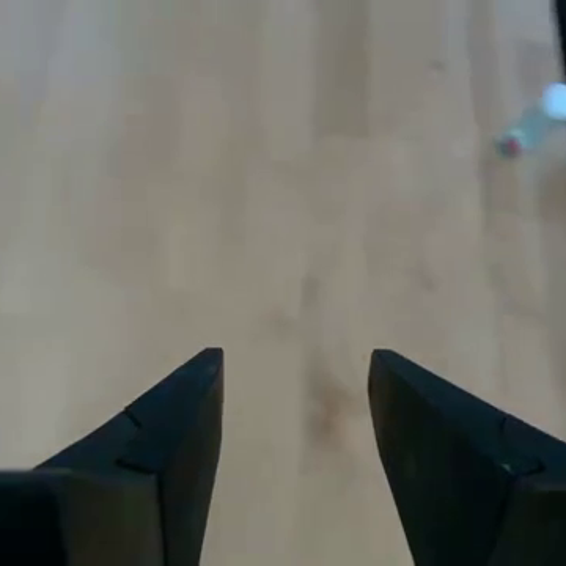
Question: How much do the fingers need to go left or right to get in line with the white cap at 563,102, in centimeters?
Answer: Right: 20.9 cm

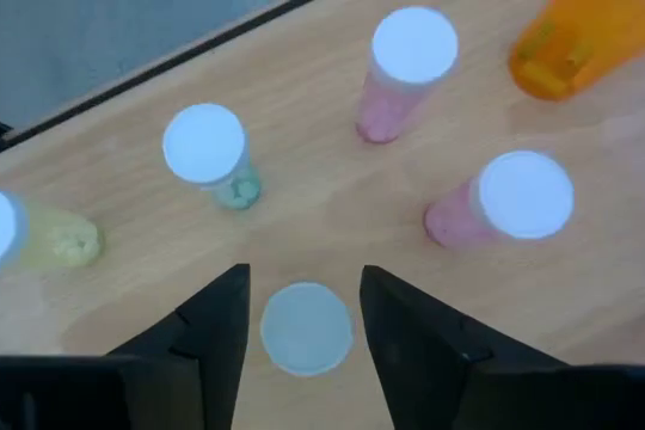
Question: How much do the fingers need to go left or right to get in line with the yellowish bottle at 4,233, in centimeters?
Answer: Left: 9.7 cm

